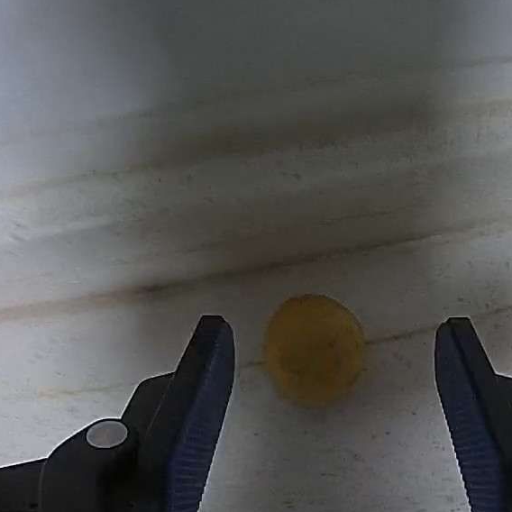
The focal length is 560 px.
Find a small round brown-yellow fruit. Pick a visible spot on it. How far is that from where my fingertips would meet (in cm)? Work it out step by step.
Where the fingertips would meet: at (333, 334), depth ≈ 13.1 cm
Small round brown-yellow fruit: at (313, 349), depth ≈ 13.2 cm
Ahead = object depth - fingertip depth = 13.2 - 13.1 = 0.1 cm
Right of the fingertips ≈ -0.5 cm
Down from the fingertips ≈ 0.4 cm
Total distance = sqrt(ahead^2 + right^2 + down^2) = sqrt(0.1^2 + (-0.5)^2 + 0.4^2) = 0.6 cm
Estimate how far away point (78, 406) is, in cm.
14.0
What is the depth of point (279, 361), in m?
0.13
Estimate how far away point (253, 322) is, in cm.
15.7
